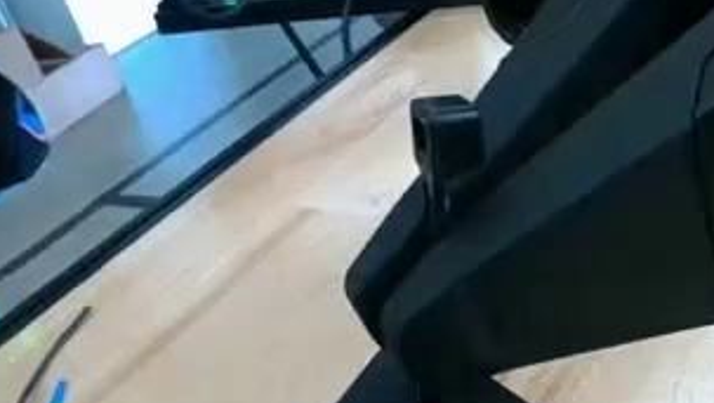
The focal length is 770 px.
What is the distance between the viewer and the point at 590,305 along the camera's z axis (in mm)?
91

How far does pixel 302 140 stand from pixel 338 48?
0.561 ft

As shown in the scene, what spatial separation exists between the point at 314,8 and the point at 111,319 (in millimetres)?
381

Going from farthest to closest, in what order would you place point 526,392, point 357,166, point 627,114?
point 357,166 > point 526,392 > point 627,114

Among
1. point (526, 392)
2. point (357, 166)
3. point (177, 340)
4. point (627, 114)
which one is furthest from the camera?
point (357, 166)

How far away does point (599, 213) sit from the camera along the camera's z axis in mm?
85

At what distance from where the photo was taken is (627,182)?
0.083 metres

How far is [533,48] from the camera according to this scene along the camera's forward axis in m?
0.094

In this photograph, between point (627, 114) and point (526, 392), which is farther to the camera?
point (526, 392)

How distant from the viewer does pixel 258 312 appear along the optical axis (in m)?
0.268

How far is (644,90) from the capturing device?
8.4 cm

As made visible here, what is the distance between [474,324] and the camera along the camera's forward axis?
0.295 ft

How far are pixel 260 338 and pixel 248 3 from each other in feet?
1.542

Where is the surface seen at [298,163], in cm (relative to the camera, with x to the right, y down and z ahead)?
(-2.8, -1.7, 37.0)

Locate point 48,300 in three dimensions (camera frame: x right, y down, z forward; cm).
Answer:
(-13.4, 4.3, 33.1)

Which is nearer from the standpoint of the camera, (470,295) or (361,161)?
(470,295)

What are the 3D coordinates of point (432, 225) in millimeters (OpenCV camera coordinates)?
(9, 3, 94)

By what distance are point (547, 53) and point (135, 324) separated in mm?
232

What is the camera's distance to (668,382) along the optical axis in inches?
7.32

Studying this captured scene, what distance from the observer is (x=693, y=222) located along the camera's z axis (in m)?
0.089

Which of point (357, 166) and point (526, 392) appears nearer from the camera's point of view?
point (526, 392)
